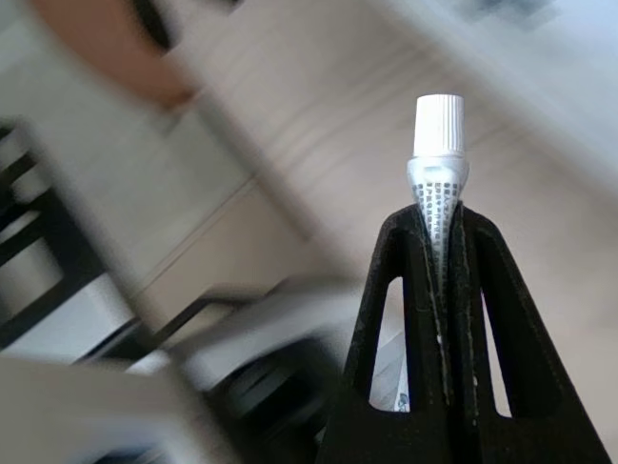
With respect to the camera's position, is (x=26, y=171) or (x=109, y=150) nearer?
(x=26, y=171)

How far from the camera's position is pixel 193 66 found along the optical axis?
414mm

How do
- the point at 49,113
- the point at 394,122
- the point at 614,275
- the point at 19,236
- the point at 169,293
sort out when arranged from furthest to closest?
the point at 49,113
the point at 169,293
the point at 19,236
the point at 394,122
the point at 614,275

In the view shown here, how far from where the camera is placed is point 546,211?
0.290 meters

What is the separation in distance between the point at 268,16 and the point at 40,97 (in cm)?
153.5

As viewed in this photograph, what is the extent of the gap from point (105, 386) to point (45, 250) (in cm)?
23.4

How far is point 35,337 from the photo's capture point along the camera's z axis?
580mm

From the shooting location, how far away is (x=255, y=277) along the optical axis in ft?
4.277

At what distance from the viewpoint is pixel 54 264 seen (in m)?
0.609

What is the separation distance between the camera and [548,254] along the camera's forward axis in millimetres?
283

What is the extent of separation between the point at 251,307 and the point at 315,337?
0.120 m

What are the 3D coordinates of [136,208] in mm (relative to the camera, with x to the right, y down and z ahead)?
(-395, -56, 1489)

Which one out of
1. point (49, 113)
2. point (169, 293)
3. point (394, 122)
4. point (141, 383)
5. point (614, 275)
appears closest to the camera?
point (614, 275)

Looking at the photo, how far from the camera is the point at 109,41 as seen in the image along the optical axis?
87.4 cm

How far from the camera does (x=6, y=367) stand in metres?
0.354

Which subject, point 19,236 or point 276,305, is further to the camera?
point 276,305

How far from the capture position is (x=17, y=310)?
60.8cm

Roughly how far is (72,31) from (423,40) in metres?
0.712

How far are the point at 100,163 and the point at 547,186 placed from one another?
1438 mm

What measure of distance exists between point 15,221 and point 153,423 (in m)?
0.289

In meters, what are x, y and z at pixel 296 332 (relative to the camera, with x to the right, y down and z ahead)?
(-0.015, 0.149, 0.916)

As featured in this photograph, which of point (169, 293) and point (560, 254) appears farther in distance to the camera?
point (169, 293)

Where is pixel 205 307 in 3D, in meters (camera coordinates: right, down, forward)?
(-0.165, 0.123, 1.027)
